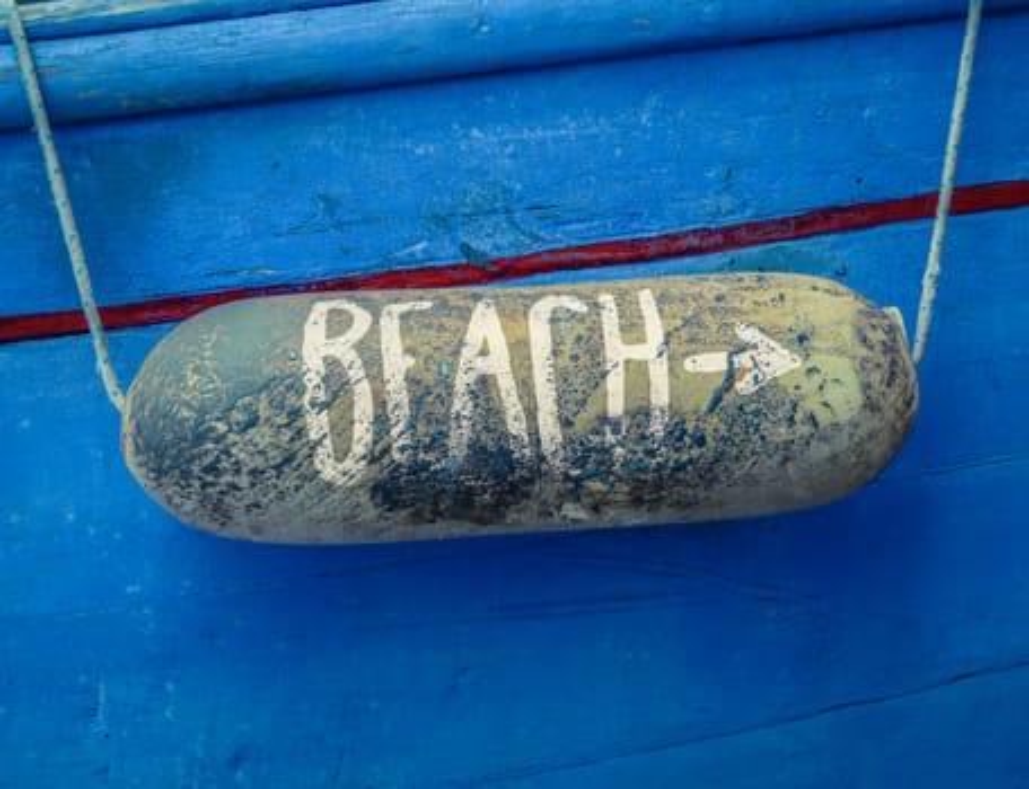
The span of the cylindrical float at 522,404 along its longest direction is 0.490 metres.
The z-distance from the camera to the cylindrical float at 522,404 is 0.932 metres.
